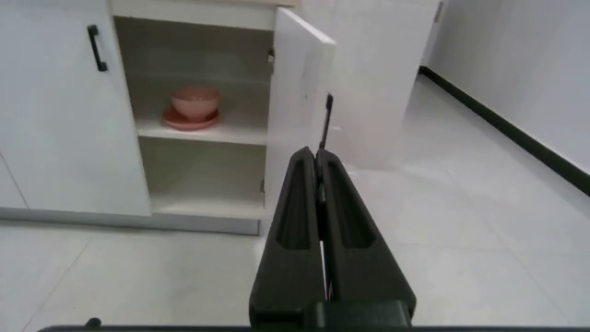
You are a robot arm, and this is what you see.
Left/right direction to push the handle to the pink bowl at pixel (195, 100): right.
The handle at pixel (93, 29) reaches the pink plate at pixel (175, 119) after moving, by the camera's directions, 0.104 meters right, 0.170 meters down and 0.207 meters forward.
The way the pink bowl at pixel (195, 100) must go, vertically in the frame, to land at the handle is up.
